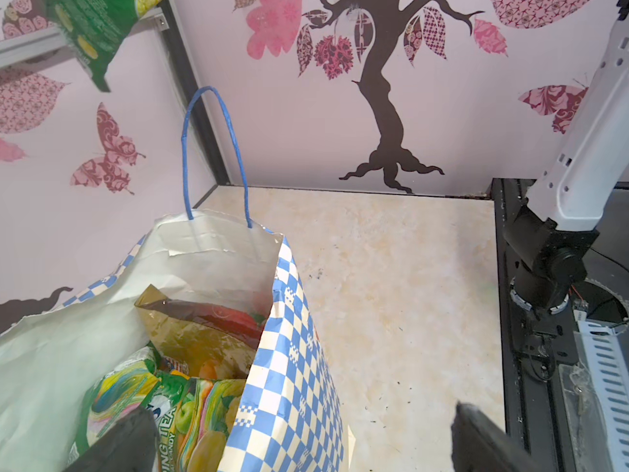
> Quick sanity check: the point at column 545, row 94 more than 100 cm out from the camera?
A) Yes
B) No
B) No
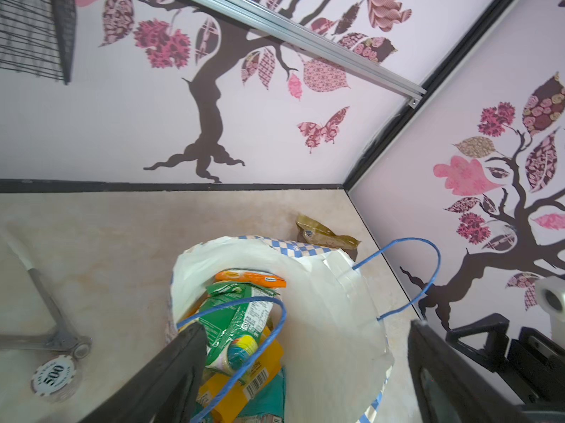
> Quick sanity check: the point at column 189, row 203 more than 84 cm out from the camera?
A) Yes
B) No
B) No
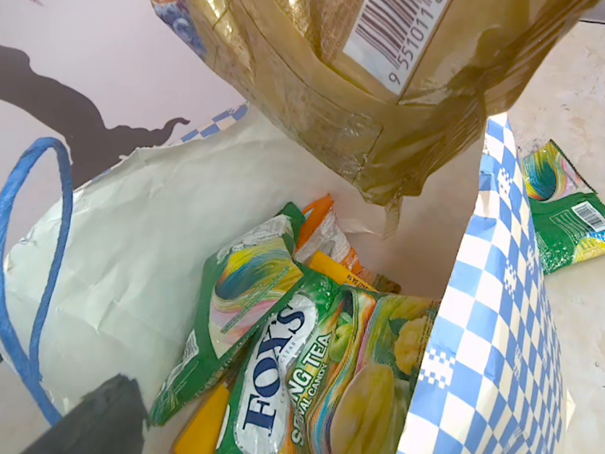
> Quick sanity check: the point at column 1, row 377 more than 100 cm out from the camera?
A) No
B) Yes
A) No
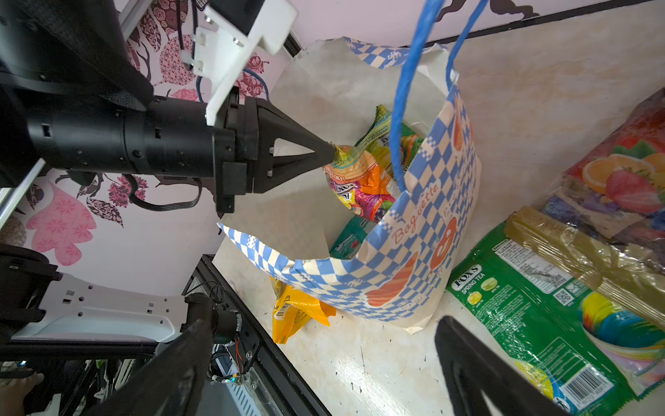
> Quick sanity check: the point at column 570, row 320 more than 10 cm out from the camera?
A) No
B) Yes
B) Yes
